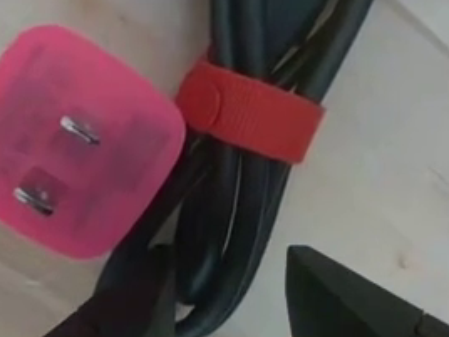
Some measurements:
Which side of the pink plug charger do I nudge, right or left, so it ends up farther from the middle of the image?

Right.

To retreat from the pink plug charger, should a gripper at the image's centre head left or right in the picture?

Right.

